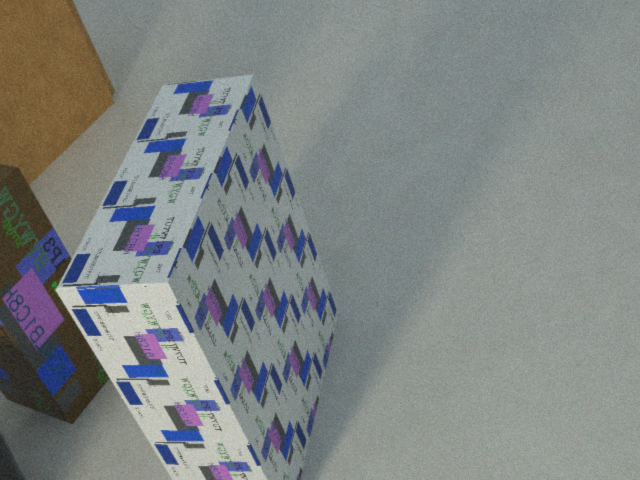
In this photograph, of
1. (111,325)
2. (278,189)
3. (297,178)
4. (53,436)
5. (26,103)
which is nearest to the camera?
(111,325)

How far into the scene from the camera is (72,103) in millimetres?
978

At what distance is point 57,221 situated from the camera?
89.1 cm

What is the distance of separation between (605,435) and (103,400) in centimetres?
35.5

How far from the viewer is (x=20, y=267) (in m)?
0.629

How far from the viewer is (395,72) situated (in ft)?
3.058

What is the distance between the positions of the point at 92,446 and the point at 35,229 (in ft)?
0.526

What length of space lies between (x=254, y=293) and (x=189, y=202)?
83mm

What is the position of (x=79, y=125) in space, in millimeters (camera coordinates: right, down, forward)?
(-249, -118, 992)

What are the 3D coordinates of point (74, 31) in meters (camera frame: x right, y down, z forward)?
(-0.247, -0.210, 0.964)

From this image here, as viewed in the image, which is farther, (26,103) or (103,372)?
(26,103)

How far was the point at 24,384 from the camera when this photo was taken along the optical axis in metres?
0.686

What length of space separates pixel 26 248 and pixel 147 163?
14.7cm

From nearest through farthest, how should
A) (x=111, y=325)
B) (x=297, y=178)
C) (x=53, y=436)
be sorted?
(x=111, y=325)
(x=53, y=436)
(x=297, y=178)

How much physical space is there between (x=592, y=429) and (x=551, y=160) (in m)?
0.265

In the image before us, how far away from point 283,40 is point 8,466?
0.574m

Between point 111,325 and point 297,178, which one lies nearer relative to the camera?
point 111,325

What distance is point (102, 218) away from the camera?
0.503 metres

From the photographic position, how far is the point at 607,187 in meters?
0.737

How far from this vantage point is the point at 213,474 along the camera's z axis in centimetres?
56.3

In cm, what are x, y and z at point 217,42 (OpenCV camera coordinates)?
(-11.4, -22.0, 106.9)

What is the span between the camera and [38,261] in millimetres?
641

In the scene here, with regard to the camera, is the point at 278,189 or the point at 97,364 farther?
the point at 97,364
